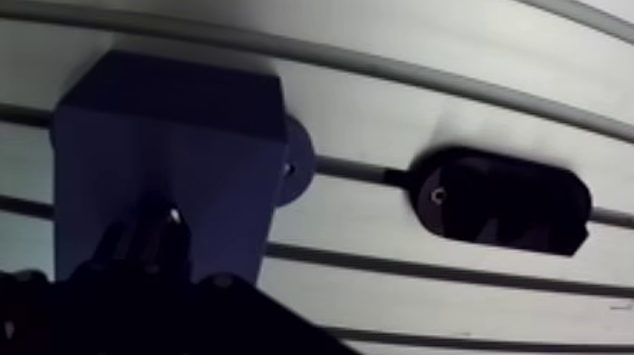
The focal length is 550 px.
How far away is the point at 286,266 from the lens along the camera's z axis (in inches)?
10.87

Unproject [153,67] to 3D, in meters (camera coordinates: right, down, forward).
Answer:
(-0.063, -0.043, 0.204)

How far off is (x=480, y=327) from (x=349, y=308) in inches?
3.32

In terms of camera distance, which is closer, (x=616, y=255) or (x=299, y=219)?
(x=299, y=219)

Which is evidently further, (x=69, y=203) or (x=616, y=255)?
(x=616, y=255)

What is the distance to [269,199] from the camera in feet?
0.579

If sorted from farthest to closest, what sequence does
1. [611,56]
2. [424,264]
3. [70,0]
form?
1. [424,264]
2. [611,56]
3. [70,0]

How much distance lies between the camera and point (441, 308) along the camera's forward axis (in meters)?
0.300

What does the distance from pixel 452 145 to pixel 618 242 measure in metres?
0.138

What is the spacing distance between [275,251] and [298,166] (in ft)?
0.190

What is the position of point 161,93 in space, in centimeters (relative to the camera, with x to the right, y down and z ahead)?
(-5.3, -2.9, 18.1)

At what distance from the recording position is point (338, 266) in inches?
11.03

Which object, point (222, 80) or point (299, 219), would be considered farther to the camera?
point (299, 219)

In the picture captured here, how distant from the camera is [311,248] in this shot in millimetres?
280

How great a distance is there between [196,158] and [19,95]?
0.114 m

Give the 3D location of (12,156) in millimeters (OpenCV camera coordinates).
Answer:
(-145, -10, 233)

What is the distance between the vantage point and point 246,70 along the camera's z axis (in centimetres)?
22.5

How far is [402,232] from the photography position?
0.896ft

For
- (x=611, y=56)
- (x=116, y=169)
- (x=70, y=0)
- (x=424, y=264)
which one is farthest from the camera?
(x=424, y=264)

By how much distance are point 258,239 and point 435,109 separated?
10.9 cm

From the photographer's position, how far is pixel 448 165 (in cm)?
24.8

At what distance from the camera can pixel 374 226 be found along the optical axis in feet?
0.885

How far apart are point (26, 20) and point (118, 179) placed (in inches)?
3.95
